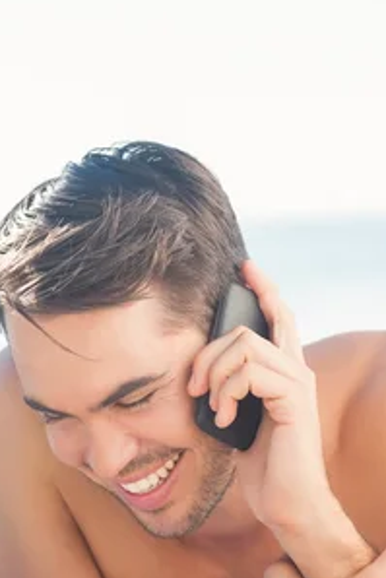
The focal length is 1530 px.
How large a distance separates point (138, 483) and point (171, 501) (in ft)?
0.31

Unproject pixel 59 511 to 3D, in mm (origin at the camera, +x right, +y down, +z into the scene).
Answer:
(-263, 436, 3016)

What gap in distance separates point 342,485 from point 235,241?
521 millimetres

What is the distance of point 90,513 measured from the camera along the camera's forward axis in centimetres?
299

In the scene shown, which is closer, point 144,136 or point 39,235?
point 39,235

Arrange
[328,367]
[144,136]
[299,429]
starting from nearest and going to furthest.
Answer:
1. [299,429]
2. [328,367]
3. [144,136]

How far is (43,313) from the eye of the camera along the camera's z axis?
8.28ft

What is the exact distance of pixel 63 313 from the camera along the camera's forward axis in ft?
8.24

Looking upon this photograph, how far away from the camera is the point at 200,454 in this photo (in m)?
2.65

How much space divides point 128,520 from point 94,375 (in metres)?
0.58

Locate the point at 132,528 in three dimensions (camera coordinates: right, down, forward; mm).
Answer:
(-117, 465, 2972)

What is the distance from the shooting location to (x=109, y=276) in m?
2.52

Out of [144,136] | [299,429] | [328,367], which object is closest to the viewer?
[299,429]

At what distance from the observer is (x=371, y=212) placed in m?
21.8

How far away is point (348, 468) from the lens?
114 inches

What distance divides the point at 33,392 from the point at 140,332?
0.21 meters

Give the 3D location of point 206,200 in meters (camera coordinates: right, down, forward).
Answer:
(0.02, -0.16, 2.77)

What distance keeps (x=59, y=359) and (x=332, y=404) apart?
0.67 m

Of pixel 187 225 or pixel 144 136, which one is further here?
pixel 144 136

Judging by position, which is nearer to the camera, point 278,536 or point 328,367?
point 278,536

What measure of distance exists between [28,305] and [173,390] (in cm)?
28

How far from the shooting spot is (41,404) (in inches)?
100

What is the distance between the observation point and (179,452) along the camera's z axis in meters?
2.62
